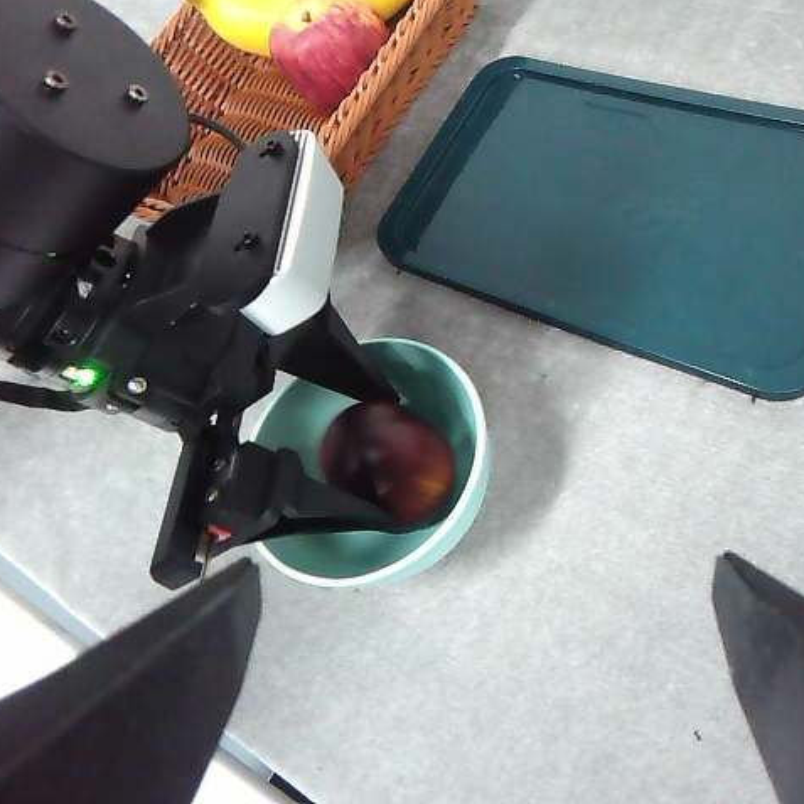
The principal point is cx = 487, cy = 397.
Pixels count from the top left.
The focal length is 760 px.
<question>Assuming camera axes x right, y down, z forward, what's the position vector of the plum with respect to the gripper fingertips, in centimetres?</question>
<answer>(-4.4, -0.1, 20.7)</answer>
